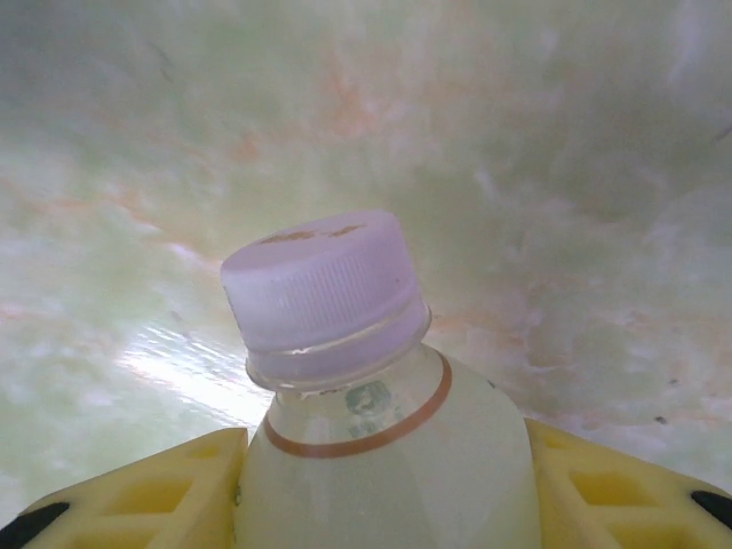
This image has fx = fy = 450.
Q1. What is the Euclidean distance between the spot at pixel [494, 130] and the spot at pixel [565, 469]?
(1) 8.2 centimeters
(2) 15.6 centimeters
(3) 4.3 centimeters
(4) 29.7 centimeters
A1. 2

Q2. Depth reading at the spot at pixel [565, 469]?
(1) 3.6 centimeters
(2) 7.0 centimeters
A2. 2

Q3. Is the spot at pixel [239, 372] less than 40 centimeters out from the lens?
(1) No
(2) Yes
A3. 2

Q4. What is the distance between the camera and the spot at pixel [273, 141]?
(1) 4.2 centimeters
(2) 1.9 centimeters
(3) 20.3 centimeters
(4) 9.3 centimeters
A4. 3

